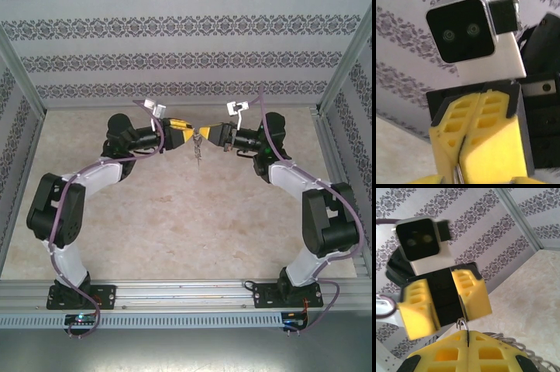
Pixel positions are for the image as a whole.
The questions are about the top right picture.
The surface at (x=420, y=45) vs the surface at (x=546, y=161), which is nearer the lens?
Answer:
The surface at (x=546, y=161).
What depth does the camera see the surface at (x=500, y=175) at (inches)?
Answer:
5 inches.
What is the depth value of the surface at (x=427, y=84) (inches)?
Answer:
28 inches.
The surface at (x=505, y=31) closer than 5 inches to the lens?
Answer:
No.
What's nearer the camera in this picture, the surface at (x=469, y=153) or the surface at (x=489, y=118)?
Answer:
The surface at (x=469, y=153).
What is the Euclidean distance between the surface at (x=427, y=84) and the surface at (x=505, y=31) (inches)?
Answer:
22 inches.
